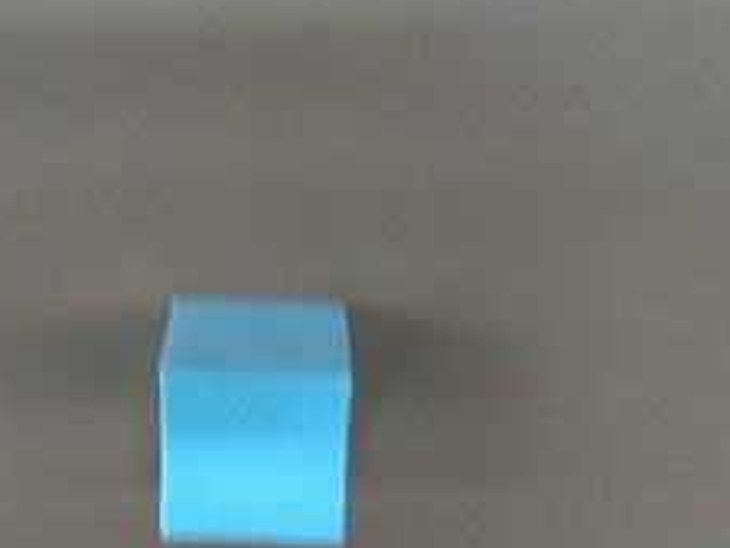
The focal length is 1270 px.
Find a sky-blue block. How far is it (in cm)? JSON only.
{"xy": [259, 373], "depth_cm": 38.6}
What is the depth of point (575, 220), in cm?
42.0
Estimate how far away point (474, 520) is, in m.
0.47
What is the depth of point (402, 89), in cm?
40.5
